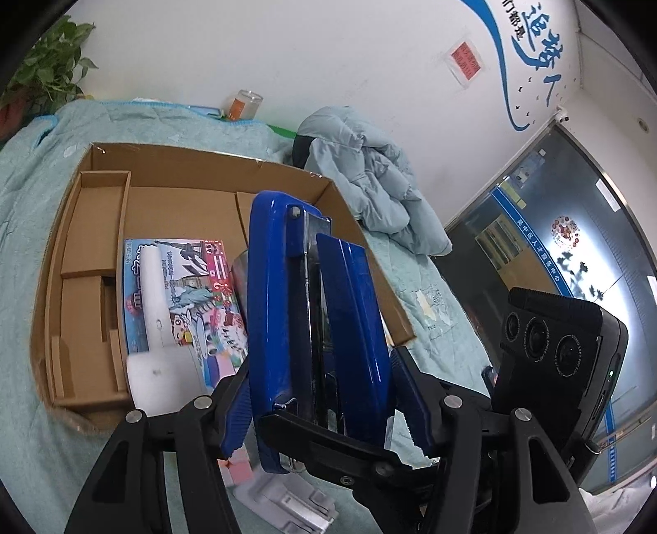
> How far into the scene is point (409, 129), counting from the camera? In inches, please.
49.0 inches
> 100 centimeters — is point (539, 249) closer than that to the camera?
nope
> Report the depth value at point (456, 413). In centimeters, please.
6.2 centimeters
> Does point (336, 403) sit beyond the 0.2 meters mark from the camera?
nope
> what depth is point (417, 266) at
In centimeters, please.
74.8 centimeters
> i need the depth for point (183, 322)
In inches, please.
9.4 inches
